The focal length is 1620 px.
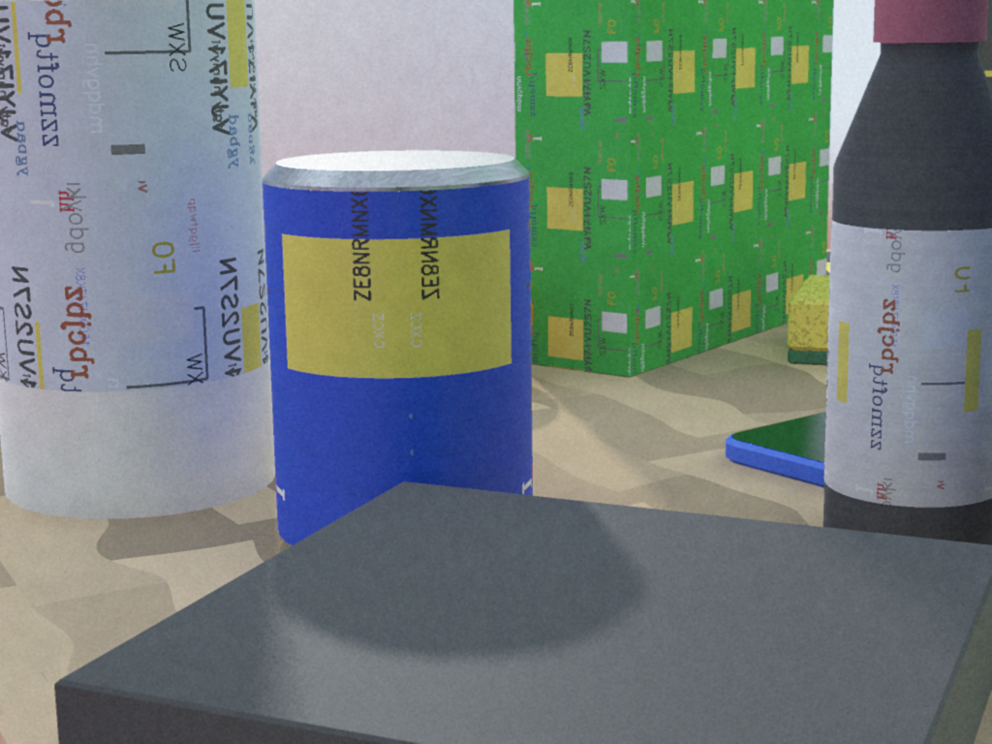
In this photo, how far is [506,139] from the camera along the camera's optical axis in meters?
4.66

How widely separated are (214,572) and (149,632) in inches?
4.93

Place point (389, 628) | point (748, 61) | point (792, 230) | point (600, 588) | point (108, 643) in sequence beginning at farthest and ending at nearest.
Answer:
point (792, 230) → point (748, 61) → point (108, 643) → point (600, 588) → point (389, 628)

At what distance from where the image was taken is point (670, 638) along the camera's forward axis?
31.3cm

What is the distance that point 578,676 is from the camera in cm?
29.6

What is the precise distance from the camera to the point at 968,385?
0.44 metres

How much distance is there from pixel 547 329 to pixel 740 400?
0.334 ft

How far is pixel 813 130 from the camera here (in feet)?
2.61

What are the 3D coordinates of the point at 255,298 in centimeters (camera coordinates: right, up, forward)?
(-7.6, 2.3, 51.3)

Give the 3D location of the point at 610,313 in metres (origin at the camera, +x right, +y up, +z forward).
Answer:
(0.048, 0.025, 0.681)

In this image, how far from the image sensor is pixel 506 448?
443 mm

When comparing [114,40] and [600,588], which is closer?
[600,588]

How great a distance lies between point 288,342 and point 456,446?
5.4 cm

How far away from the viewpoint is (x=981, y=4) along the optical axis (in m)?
0.43

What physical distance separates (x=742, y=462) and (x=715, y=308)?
7.98 inches

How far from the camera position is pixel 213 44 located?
0.48 m

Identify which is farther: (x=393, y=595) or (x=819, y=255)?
(x=819, y=255)
